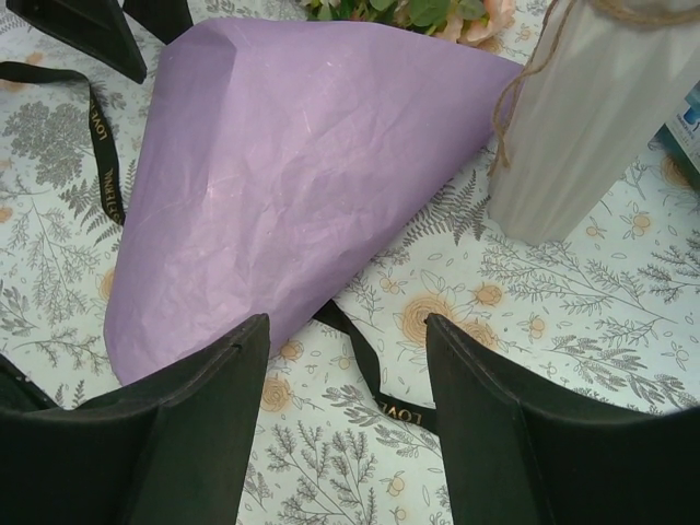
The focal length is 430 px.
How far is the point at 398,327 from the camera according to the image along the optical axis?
1.179 feet

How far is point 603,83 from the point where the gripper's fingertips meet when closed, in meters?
0.17

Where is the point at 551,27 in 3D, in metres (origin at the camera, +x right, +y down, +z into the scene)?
(0.099, -0.118, 0.209)

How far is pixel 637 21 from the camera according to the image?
17.7cm

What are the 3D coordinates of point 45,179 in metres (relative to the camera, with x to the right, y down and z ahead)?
(-0.333, -0.096, 0.464)

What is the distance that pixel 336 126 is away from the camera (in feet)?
1.01

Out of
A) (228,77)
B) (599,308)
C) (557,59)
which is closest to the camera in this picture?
(557,59)

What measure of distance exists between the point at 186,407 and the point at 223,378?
0.02 m

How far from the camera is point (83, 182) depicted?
0.46 meters

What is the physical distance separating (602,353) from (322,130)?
10.77 inches

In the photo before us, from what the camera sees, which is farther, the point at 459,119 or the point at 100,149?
the point at 100,149

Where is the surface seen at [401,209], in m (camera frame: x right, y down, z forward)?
(0.039, -0.044, 0.329)

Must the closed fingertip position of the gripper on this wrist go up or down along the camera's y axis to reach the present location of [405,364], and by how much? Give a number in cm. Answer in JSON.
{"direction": "down", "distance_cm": 6.0}

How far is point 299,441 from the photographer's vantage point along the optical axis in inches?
13.36

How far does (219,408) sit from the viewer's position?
93 mm

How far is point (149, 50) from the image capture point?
510 millimetres

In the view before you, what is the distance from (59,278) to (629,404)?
51.3 centimetres

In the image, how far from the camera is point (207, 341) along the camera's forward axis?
293 millimetres

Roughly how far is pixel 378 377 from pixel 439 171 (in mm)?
171

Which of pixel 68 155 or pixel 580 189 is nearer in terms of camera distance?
pixel 580 189

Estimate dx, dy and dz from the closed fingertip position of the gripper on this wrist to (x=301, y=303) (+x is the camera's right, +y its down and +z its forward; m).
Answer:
(-0.035, 0.008, 0.170)

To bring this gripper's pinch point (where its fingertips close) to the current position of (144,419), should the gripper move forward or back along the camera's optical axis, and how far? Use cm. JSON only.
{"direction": "back", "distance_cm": 8.7}

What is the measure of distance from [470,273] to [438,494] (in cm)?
17.5

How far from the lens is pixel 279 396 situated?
1.158ft

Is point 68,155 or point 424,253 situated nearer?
point 424,253

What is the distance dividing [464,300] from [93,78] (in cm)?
49.7

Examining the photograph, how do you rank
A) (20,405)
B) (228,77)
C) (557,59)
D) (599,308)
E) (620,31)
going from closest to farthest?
(620,31) → (557,59) → (228,77) → (599,308) → (20,405)
